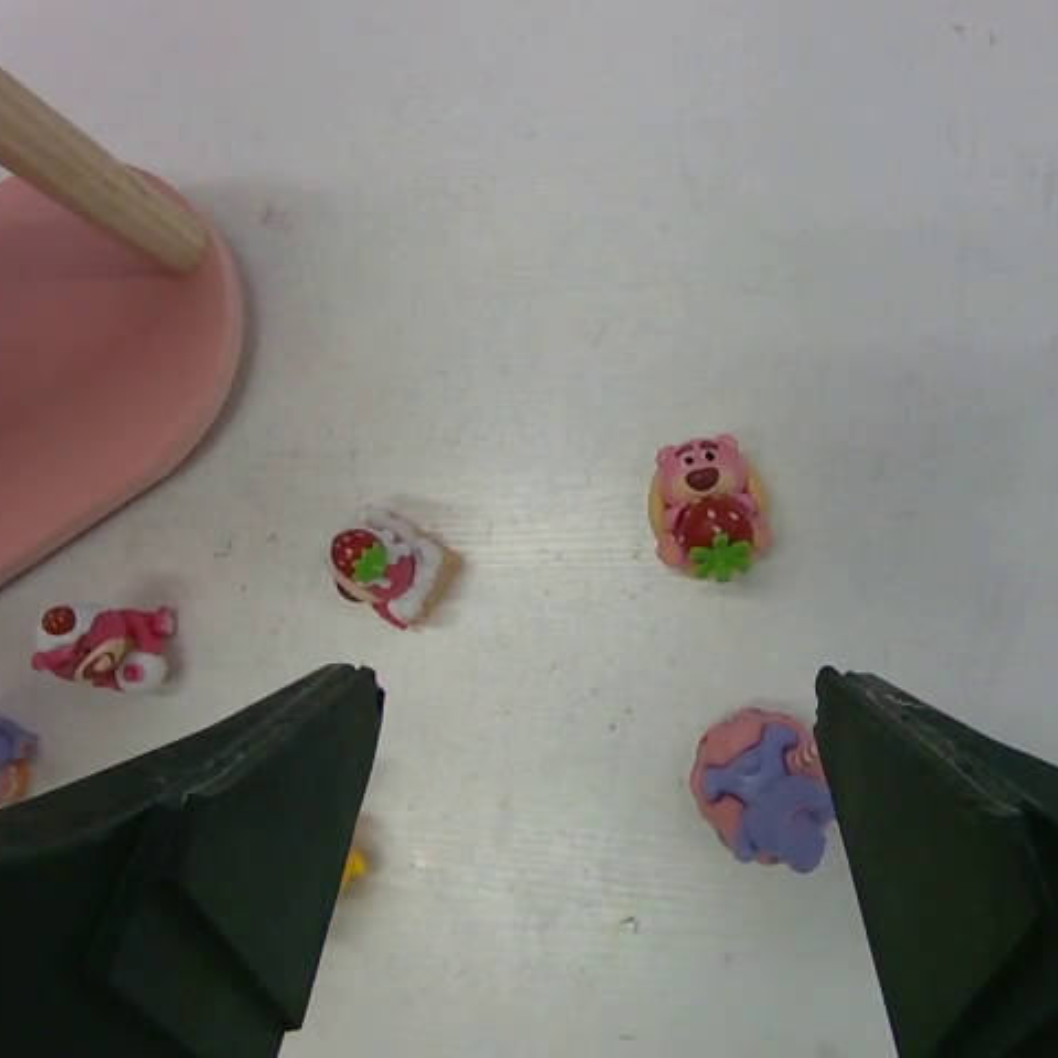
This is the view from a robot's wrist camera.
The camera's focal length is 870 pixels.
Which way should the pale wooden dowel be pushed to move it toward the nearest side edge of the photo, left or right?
left

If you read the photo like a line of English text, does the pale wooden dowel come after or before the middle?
before

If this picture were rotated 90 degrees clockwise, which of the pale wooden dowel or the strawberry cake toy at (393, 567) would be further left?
the strawberry cake toy

